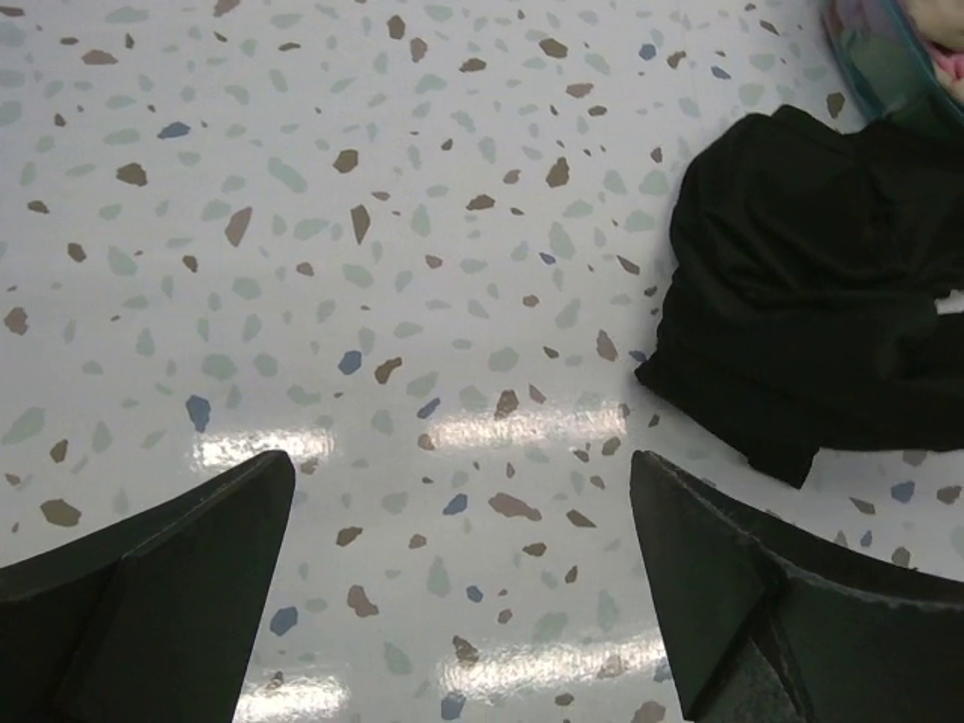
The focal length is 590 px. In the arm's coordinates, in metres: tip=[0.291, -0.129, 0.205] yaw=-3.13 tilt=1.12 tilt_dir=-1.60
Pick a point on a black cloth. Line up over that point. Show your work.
Black cloth: pixel (805, 339)
Spot straight below the gripper: (440, 501)
Gap right in the picture ≈ 0.189 m
Gap up in the picture ≈ 0.081 m
Picture right, in the arm's axes = (cos(yaw), sin(yaw)) = (cos(-3.13), sin(-3.13)) = (-1.000, -0.012)
Picture up, in the arm's axes = (-sin(yaw), cos(yaw)) = (0.012, -1.000)
Move = gap right · picture right + gap up · picture up = 0.189 · (-1.000, -0.012) + 0.081 · (0.012, -1.000) = (-0.188, -0.083) m
New position = tip + move = (0.291, -0.129) + (-0.188, -0.083) = (0.103, -0.212) m
Length of the move = √((-0.188)² + (-0.083)²) = 0.206 m
Lined up already (within 0.02 m)? 0.206 ≥ 0.02, so no
